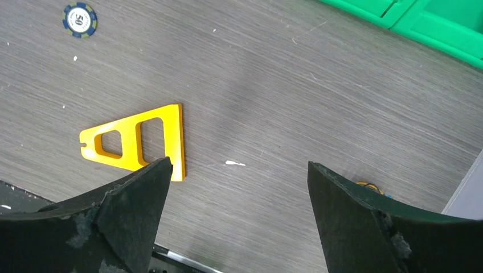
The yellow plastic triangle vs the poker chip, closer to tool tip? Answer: the yellow plastic triangle
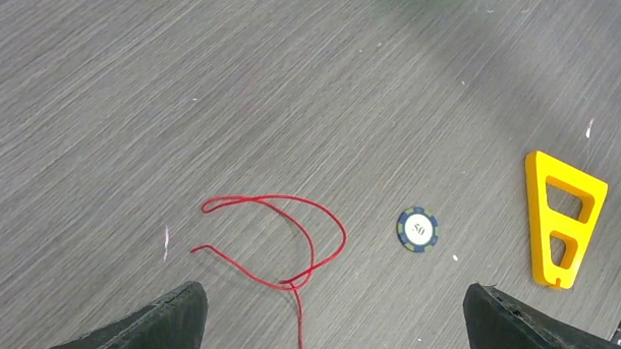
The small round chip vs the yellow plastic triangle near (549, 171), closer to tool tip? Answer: the small round chip
